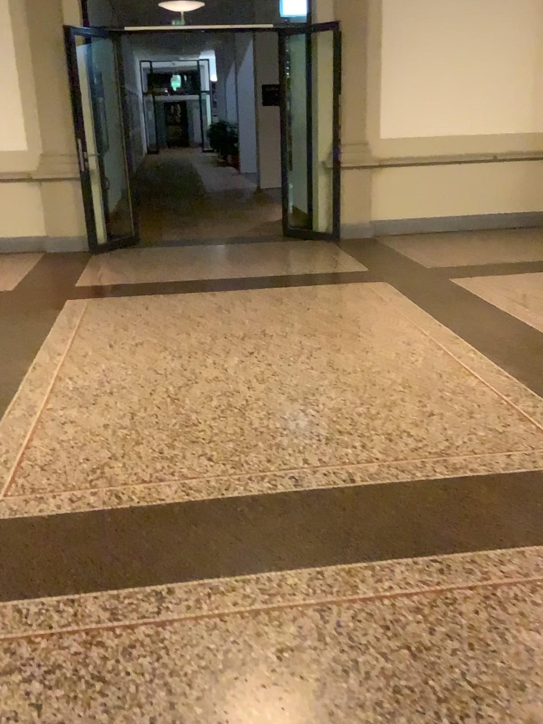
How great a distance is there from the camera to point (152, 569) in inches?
96.6

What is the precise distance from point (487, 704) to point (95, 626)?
3.64ft

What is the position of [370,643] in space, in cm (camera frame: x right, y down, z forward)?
(28, 79, 208)

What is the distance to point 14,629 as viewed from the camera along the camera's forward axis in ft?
7.16

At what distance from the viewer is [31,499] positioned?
2.94 metres

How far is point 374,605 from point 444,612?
8.2 inches

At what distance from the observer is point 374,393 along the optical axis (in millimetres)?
3927

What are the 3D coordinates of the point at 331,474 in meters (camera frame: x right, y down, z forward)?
(0.25, 0.46, 3.08)

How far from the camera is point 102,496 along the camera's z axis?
297cm

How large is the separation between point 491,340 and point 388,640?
2978 mm

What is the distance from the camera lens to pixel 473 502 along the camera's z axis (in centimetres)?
282

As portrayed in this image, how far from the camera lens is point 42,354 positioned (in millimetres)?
4699

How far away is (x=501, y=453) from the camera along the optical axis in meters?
3.21

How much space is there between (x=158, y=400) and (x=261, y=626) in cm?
193

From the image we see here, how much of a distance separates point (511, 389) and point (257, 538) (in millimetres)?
1885

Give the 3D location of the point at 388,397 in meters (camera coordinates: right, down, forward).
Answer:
(0.60, 0.18, 3.87)

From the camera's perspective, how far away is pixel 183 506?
113 inches

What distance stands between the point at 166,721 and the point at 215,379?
2.50 metres
